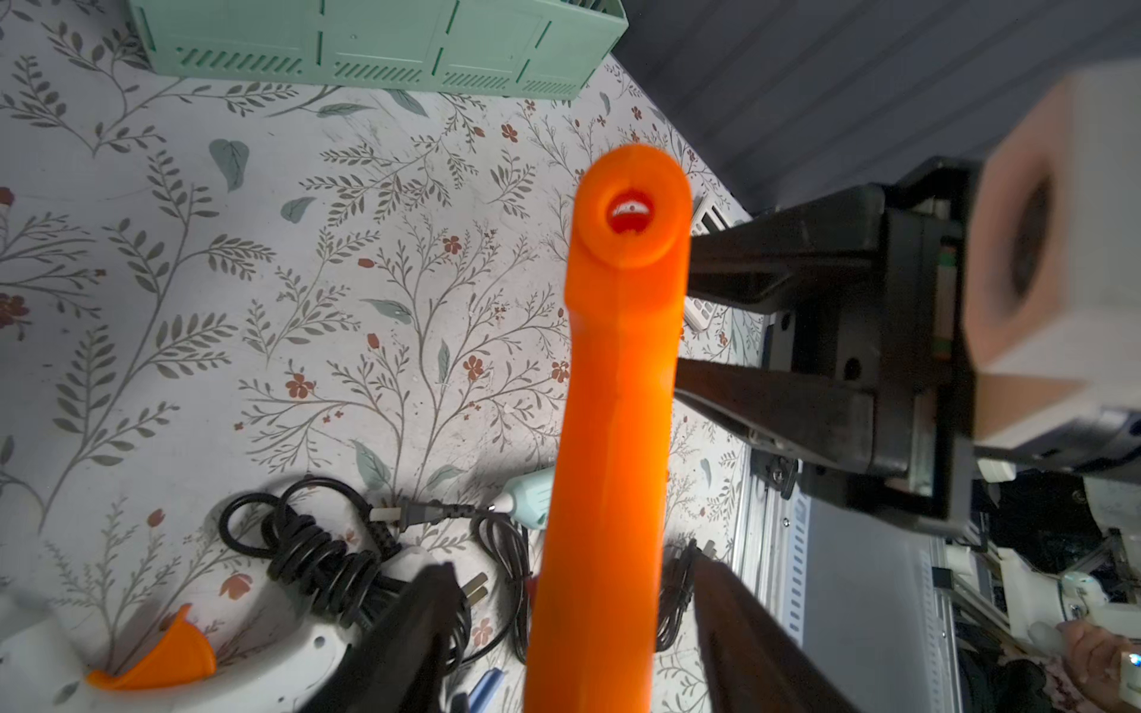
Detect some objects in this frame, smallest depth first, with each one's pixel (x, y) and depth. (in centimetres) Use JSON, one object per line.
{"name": "orange plastic funnel", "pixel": [184, 655], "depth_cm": 17.5}
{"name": "black coiled power cord", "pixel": [349, 589], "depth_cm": 21.4}
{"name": "white plastic object", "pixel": [410, 560], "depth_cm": 23.9}
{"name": "black coiled power cord", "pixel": [506, 543], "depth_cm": 27.3}
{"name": "light green plastic tool", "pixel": [526, 498], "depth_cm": 28.3}
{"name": "green plastic basket", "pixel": [537, 49], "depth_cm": 32.8}
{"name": "black coiled power cord", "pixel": [677, 584], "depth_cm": 34.8}
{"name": "white plastic object", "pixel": [961, 560], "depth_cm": 70.8}
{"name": "white plastic object", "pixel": [1032, 596], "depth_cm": 77.9}

